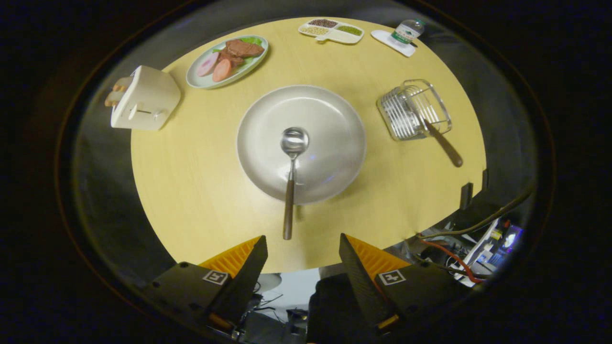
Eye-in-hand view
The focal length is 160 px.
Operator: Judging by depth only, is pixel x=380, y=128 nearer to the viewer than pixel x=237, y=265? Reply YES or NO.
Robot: NO
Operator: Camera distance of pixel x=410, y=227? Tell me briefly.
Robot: The z-distance from the camera to pixel x=410, y=227 is 28.4 centimetres.
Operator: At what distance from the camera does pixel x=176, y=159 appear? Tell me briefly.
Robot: Pixel x=176, y=159 has a depth from the camera of 24.4 centimetres.
